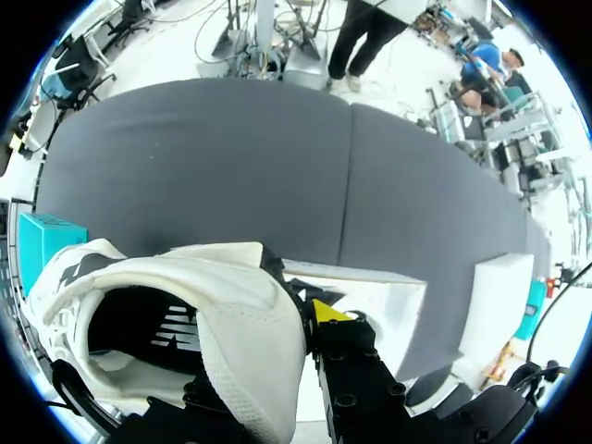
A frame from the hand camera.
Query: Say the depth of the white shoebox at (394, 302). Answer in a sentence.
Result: The camera is 12.4 inches from the white shoebox at (394, 302).
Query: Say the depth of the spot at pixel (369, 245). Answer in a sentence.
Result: The camera is 13.7 inches from the spot at pixel (369, 245).
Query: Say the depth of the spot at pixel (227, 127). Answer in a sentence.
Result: The camera is 12.8 inches from the spot at pixel (227, 127).
